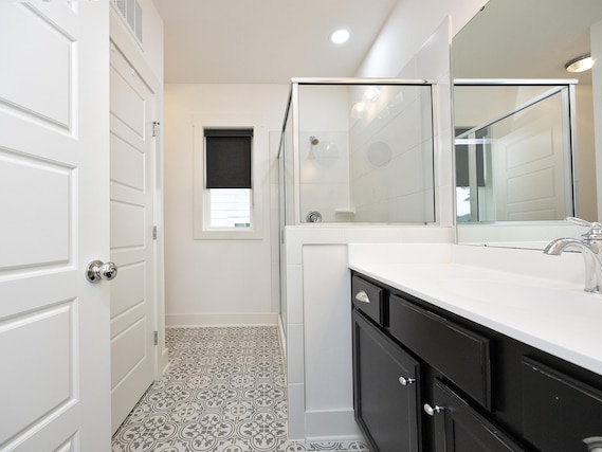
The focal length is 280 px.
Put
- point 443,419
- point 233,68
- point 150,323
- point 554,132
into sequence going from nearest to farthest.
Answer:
point 443,419 < point 554,132 < point 150,323 < point 233,68

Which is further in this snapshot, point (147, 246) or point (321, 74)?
point (321, 74)

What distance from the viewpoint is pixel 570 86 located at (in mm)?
885

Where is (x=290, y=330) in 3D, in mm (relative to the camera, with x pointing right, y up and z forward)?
(-59, -532, 1417)

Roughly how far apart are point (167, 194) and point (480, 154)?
9.08ft

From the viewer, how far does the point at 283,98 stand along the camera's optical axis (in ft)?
10.1

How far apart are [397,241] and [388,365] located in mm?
638

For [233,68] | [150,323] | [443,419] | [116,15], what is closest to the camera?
[443,419]

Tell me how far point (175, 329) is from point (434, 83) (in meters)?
3.03

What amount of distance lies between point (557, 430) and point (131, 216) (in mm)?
1824

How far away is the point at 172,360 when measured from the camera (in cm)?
217

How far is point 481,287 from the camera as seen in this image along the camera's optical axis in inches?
38.9

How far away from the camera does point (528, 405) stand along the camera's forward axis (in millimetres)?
474

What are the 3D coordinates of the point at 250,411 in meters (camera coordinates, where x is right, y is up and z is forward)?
(-0.30, -1.06, 1.58)

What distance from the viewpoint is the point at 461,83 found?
133cm

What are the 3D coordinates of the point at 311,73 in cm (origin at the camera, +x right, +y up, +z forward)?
(10, 157, 289)

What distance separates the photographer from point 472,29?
49.1 inches

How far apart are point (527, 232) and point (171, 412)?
193cm

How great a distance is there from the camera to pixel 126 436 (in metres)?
1.36

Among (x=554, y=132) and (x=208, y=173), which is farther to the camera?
(x=208, y=173)

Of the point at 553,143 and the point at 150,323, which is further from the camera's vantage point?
the point at 150,323

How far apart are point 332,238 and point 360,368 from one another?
2.00 feet

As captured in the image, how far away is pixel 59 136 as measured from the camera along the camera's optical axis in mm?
697
